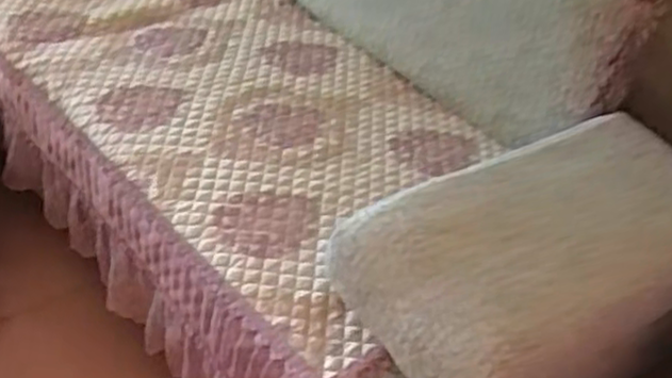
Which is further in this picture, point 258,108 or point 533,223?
point 258,108

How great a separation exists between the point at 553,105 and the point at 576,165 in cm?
17.6

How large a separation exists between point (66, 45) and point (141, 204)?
434 mm

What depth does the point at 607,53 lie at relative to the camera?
43.79 inches

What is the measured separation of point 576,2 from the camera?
1.109 m

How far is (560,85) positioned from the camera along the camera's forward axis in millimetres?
1175

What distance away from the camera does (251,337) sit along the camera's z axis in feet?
3.159

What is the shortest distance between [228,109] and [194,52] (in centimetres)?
16.7

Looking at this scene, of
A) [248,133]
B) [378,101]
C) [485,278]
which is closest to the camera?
[485,278]

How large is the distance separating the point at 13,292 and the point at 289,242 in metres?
0.757

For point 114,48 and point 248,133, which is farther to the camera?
point 114,48

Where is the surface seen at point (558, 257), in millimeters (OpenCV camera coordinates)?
(250, 77, 914)

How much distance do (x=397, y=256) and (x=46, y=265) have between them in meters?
0.921

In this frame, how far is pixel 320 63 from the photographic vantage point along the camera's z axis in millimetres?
1385

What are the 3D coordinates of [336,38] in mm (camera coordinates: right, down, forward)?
(-1, -291, 1501)

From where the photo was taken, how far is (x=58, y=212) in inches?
58.26

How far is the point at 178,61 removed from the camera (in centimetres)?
133.2

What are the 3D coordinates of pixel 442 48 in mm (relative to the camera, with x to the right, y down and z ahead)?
(177, -236, 1321)

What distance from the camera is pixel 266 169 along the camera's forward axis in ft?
3.781

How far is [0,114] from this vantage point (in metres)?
1.520

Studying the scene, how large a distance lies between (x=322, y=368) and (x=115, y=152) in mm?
508

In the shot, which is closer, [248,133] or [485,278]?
[485,278]

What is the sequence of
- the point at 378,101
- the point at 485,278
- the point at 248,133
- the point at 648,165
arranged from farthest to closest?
the point at 378,101 → the point at 248,133 → the point at 648,165 → the point at 485,278
